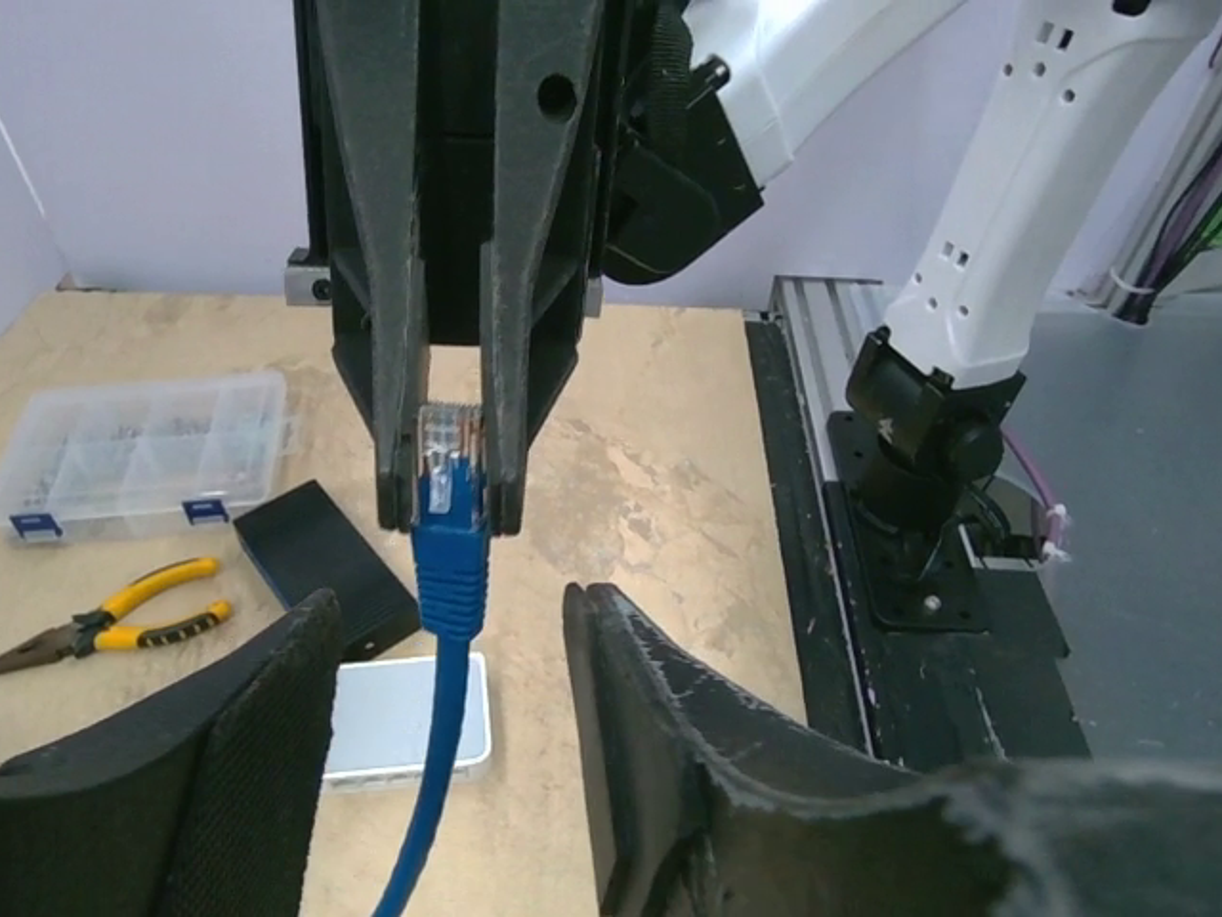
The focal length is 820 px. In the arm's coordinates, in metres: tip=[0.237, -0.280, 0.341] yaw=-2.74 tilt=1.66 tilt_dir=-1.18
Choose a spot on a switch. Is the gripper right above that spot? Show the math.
Switch: at (371, 717)
Where the gripper would land: (466, 600)
Offset right in the image ≈ -0.090 m
Offset up in the image ≈ 0.151 m, ignoring height (the point only appears below the landing spot because of the viewpoint)
Image right, in the arm's axes = (cos(yaw), sin(yaw)) = (cos(-2.74), sin(-2.74)) = (-0.920, -0.391)
Image up, in the arm's axes = (-sin(yaw), cos(yaw)) = (0.391, -0.920)
Move = offset right × image right + offset up × image up = -0.090 × (-0.920, -0.391) + 0.151 × (0.391, -0.920) = (0.142, -0.104) m
Goal = tip + move = (0.237, -0.280) + (0.142, -0.104) = (0.379, -0.384) m
Distance to move = √(0.142² + (-0.104)²) = 0.176 m
Lined up (within 0.02 m)? 0.176 ≥ 0.02, so no
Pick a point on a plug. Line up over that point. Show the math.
Plug: at (447, 459)
Where the gripper would land: (466, 600)
Offset right in the image ≈ -0.001 m
Offset up in the image ≈ 0.010 m
Image right, in the arm's axes = (cos(yaw), sin(yaw)) = (cos(-2.74), sin(-2.74)) = (-0.920, -0.391)
Image up, in the arm's axes = (-sin(yaw), cos(yaw)) = (0.391, -0.920)
Move = offset right × image right + offset up × image up = -0.001 × (-0.920, -0.391) + 0.010 × (0.391, -0.920) = (0.005, -0.009) m
Goal = tip + move = (0.237, -0.280) + (0.005, -0.009) = (0.242, -0.289) m
Distance to move = √(0.005² + (-0.009)²) = 0.010 m
Lined up before moving (within 0.02 m)? 0.010 < 0.02, so yes
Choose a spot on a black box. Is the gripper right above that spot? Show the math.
Black box: at (314, 547)
Where the gripper would land: (466, 600)
Offset right in the image ≈ -0.141 m
Offset up in the image ≈ 0.272 m
Image right, in the arm's axes = (cos(yaw), sin(yaw)) = (cos(-2.74), sin(-2.74)) = (-0.920, -0.391)
Image up, in the arm's axes = (-sin(yaw), cos(yaw)) = (0.391, -0.920)
Move = offset right × image right + offset up × image up = -0.141 × (-0.920, -0.391) + 0.272 × (0.391, -0.920) = (0.236, -0.195) m
Goal = tip + move = (0.237, -0.280) + (0.236, -0.195) = (0.473, -0.475) m
Distance to move = √(0.236² + (-0.195)²) = 0.306 m
Lined up (within 0.02 m)? 0.306 ≥ 0.02, so no
